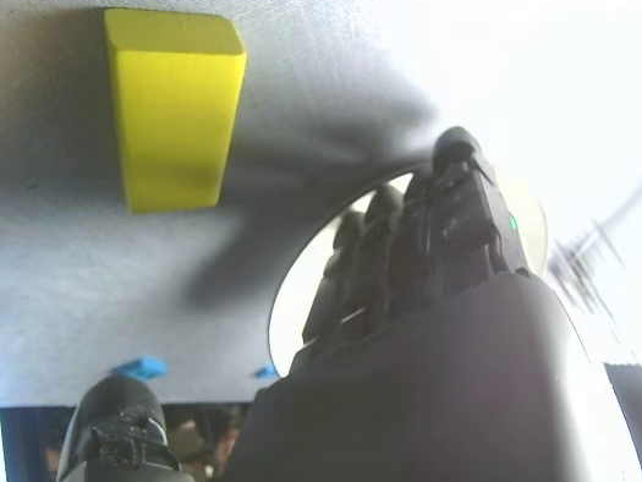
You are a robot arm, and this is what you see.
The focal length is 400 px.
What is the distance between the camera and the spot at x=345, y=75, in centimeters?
13.8 centimeters.
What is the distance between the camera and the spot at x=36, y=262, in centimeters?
15.7 centimeters.
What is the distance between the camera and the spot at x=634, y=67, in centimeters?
21.6 centimeters.
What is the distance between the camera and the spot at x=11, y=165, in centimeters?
11.4 centimeters.
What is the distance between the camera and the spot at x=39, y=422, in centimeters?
54.9 centimeters.
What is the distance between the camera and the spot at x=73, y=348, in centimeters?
24.3 centimeters.
